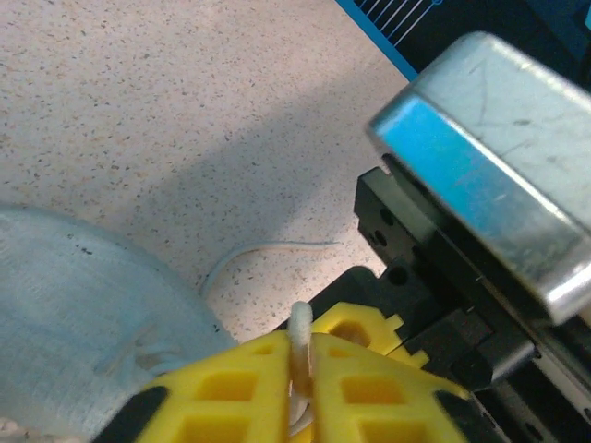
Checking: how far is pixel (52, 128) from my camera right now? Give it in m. 0.230 m.
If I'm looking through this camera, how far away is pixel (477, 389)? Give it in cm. 9.1 cm.
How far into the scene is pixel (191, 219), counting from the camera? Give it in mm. 255 mm.
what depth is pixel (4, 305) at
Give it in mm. 151 mm.
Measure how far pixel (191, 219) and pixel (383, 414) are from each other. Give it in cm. 21.8 cm.
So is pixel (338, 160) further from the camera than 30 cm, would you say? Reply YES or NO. YES.
